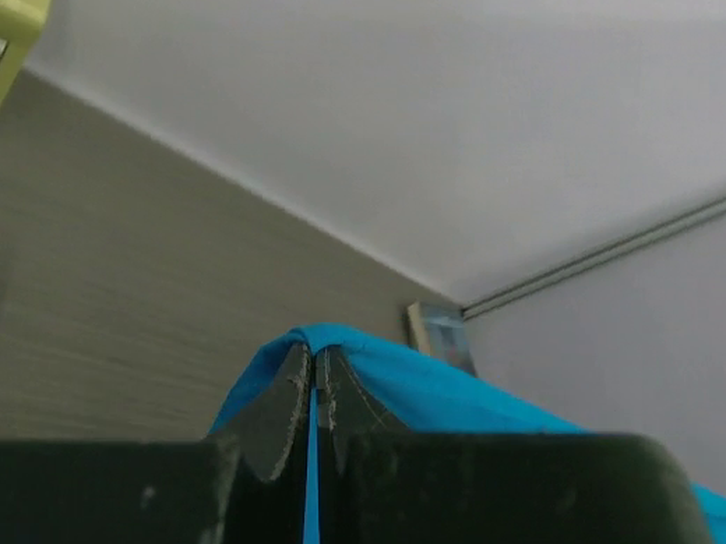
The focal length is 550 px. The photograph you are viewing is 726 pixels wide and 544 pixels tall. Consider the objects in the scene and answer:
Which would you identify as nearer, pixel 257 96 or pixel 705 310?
pixel 257 96

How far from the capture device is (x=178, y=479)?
3.2 cm

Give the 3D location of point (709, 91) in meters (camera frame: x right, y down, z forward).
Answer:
(0.447, -0.234, 0.732)

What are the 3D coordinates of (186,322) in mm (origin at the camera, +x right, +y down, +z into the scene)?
(-208, 60, 634)

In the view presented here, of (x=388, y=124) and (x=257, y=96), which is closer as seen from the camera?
(x=257, y=96)

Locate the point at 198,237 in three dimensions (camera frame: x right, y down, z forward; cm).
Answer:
(-21.4, -4.5, 70.3)

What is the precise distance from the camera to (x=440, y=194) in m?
0.874

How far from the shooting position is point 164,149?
28.34 inches

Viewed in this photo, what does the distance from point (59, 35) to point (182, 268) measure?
29.6cm

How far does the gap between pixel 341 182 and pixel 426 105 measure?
181mm

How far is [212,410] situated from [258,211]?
0.317 metres

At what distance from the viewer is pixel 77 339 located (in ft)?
1.738

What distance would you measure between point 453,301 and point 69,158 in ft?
2.551

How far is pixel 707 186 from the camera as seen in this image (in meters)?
0.895

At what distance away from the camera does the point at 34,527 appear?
0.029 metres

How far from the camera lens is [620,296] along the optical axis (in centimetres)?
99.0

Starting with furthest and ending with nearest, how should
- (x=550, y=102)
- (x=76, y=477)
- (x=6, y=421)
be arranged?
(x=550, y=102) → (x=6, y=421) → (x=76, y=477)

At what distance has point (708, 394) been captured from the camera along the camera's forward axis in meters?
0.841

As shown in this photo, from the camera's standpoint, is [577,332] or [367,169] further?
[577,332]

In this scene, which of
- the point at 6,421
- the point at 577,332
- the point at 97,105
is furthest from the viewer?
the point at 577,332

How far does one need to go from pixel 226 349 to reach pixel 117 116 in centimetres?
32.9

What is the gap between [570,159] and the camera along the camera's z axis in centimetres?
82.6

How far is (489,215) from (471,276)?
19.4cm
